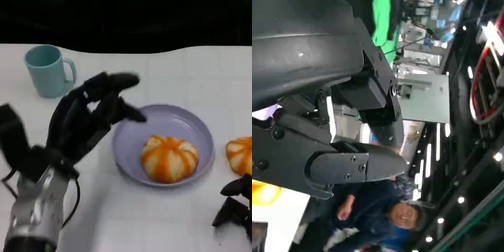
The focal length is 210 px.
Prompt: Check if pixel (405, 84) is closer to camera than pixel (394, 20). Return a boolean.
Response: False

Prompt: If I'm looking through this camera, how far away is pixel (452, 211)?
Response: Close to 4.13 meters.

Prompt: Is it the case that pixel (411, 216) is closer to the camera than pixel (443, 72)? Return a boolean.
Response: True

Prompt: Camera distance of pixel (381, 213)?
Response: Around 1.34 meters.

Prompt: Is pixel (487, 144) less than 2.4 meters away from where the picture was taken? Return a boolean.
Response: False

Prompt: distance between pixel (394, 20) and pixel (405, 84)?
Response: It's about 0.55 meters.

